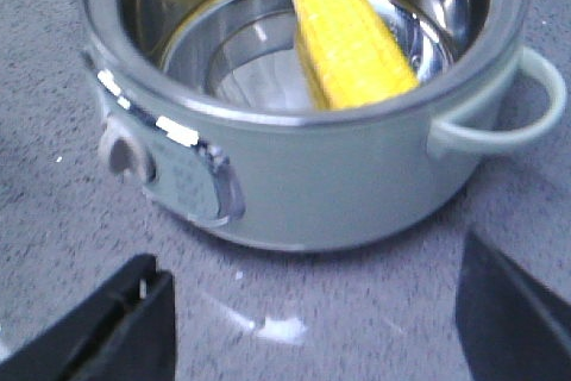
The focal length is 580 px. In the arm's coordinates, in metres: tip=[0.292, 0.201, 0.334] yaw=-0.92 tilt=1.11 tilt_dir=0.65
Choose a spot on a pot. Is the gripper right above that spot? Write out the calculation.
Pot: pixel (211, 118)
Where the gripper would land: below the image
Gap right in the image ≈ -0.044 m
Gap up in the image ≈ 0.119 m
Image right, in the arm's axes = (cos(yaw), sin(yaw)) = (cos(-0.92), sin(-0.92)) = (0.606, -0.796)
Image up, in the arm's axes = (-sin(yaw), cos(yaw)) = (0.796, 0.606)
Move = gap right · image right + gap up · image up = -0.044 · (0.606, -0.796) + 0.119 · (0.796, 0.606) = (0.068, 0.107) m
New position = tip + move = (0.292, 0.201) + (0.068, 0.107) = (0.360, 0.308) m
Distance to move = √(0.068² + 0.107²) = 0.127 m
Lined up (within 0.02 m)? 0.127 ≥ 0.02, so no
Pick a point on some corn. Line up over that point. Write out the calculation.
Corn: pixel (356, 67)
Where the gripper would land: below the image
Gap right in the image ≈ 0.025 m
Gap up in the image ≈ 0.191 m
Image right, in the arm's axes = (cos(yaw), sin(yaw)) = (cos(-0.92), sin(-0.92)) = (0.606, -0.796)
Image up, in the arm's axes = (-sin(yaw), cos(yaw)) = (0.796, 0.606)
Move = gap right · image right + gap up · image up = 0.025 · (0.606, -0.796) + 0.191 · (0.796, 0.606) = (0.167, 0.096) m
New position = tip + move = (0.292, 0.201) + (0.167, 0.096) = (0.459, 0.297) m
Distance to move = √(0.167² + 0.096²) = 0.193 m
Lined up before moving (within 0.02 m)? 0.193 ≥ 0.02, so no
